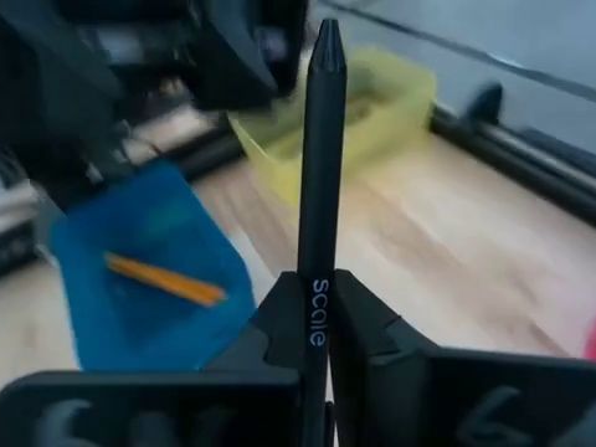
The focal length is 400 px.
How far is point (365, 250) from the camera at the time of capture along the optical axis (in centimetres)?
34.9

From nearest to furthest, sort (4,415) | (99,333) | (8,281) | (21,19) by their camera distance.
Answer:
(4,415) → (21,19) → (99,333) → (8,281)

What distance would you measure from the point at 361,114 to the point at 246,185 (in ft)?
0.523

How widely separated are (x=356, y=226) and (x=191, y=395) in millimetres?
339

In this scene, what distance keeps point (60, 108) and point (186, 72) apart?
0.061 m

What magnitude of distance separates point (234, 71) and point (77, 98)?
5.9 cm

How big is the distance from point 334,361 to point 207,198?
0.373 meters

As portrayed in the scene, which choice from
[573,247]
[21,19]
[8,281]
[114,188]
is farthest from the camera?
[8,281]

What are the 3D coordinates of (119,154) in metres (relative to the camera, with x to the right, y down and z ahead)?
(-0.200, -0.077, 0.436)

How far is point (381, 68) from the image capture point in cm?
46.4

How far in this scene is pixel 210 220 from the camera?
402 mm

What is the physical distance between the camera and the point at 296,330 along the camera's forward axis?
2.84 inches

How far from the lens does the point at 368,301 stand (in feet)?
0.283

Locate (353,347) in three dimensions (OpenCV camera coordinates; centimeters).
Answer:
(1.0, 2.3, 7.4)

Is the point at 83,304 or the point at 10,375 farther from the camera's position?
the point at 10,375

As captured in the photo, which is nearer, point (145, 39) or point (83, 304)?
point (145, 39)

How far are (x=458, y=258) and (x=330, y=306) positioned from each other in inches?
10.36

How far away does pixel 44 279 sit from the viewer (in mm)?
403

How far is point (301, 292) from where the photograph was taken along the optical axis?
92mm

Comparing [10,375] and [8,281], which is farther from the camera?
[8,281]

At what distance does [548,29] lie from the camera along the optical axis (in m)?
1.595

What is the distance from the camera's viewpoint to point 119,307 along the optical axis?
34.7cm

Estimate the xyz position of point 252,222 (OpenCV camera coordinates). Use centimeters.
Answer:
(-4.6, -0.1, 39.9)
